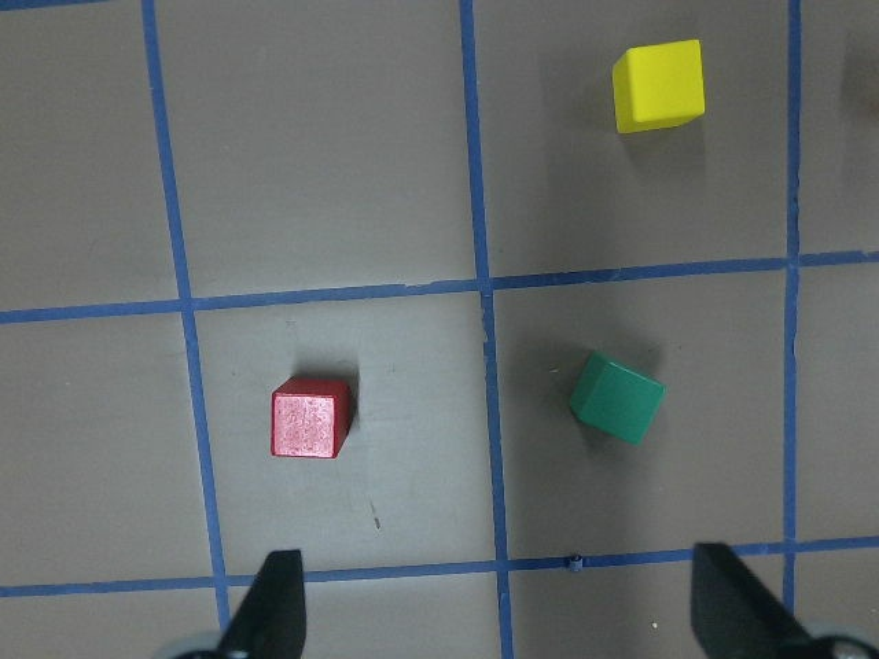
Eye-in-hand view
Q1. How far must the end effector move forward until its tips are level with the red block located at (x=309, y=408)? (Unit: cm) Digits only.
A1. 31

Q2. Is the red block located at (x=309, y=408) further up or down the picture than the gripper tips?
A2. up

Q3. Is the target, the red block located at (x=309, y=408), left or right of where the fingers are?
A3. left

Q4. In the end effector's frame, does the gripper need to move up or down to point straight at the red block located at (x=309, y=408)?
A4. down

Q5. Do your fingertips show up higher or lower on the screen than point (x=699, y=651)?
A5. higher

